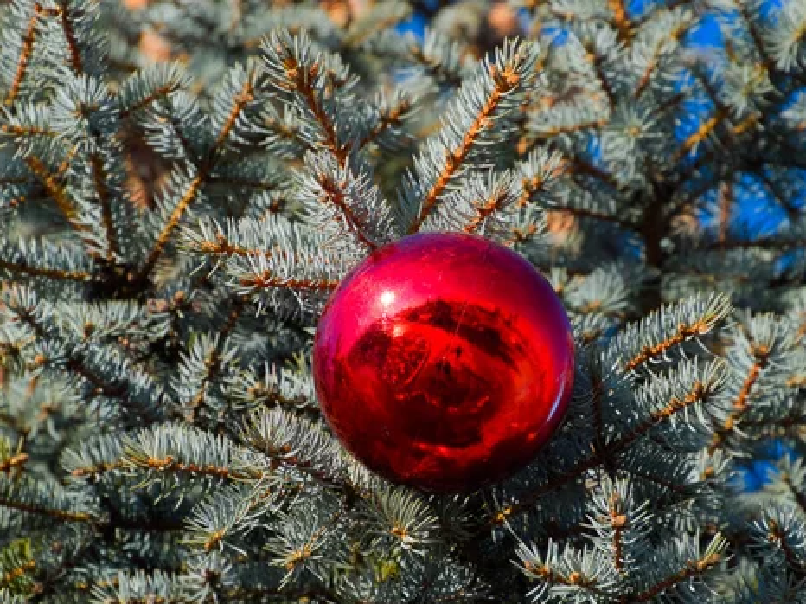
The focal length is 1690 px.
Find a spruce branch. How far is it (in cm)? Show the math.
Pixel: (469, 127)
Opposite edges: (407, 232), (528, 44)
Apparent size = sqrt((528 - 407)^2 + (232 - 44)^2) = 224 px
Real size: about 13.6 cm
Distance = focal length * real size / apparent size = 1690 * 13.6 / 224 = 102.6 cm
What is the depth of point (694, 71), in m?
1.34
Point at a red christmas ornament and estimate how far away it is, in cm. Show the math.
Pixel: (445, 362)
Opposite edges: (313, 352), (569, 372)
Apparent size = sqrt((569 - 313)^2 + (372 - 352)^2) = 257 px
Real size: about 13.8 cm
Distance = focal length * real size / apparent size = 1690 * 13.8 / 257 = 90.7 cm
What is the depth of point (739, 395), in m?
1.06
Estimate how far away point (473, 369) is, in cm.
89.2
